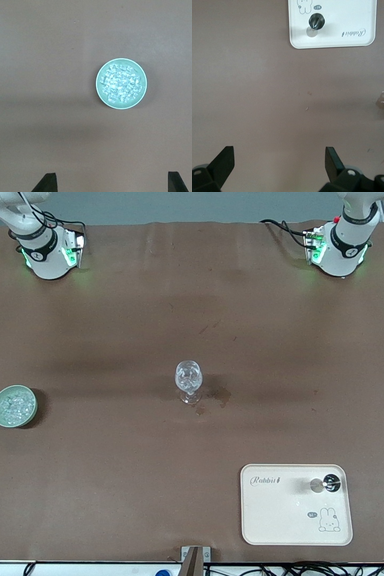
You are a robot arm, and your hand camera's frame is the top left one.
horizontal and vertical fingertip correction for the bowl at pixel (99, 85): Left: 57 mm and up: 60 mm
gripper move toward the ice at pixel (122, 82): Right: 5 mm, up: 66 mm and forward: 420 mm
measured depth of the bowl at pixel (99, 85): 562 mm
